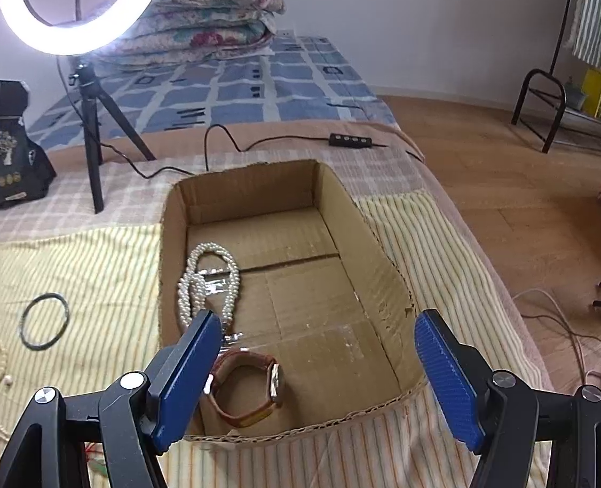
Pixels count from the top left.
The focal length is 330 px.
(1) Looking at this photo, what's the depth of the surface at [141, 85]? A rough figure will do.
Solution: 801 mm
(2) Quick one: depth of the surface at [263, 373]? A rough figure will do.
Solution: 240 mm
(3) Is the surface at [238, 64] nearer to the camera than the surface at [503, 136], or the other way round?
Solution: The surface at [238, 64]
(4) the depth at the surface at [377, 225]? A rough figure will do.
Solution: 367 mm
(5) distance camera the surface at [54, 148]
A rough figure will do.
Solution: 543 mm
